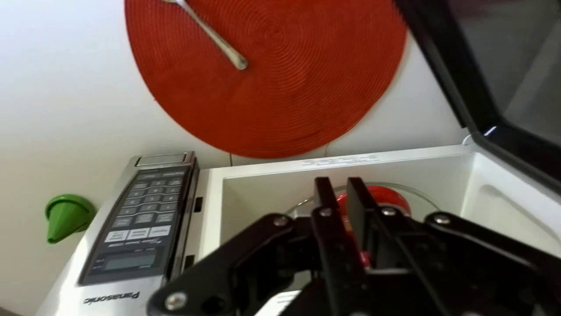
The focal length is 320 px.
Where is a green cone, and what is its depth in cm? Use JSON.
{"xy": [69, 217], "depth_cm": 48.5}
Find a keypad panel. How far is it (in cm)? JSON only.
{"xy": [147, 210], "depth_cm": 34.1}
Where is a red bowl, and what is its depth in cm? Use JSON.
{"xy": [390, 198], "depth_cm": 45.3}
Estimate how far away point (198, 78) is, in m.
0.444
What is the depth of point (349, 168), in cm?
48.3
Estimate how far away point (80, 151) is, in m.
0.471
